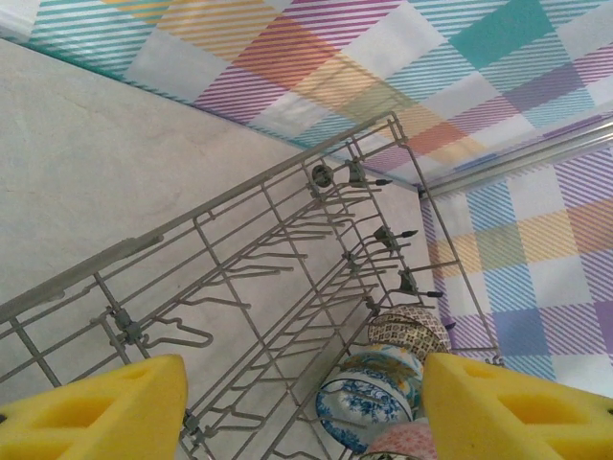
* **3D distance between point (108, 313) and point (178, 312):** 6.9 cm
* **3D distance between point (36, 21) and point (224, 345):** 36.4 cm
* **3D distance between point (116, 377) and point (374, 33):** 42.9 cm
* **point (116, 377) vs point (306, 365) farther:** Point (306, 365)
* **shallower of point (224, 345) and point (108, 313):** Point (108, 313)
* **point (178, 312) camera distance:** 39.1 cm
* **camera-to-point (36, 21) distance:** 34.3 cm
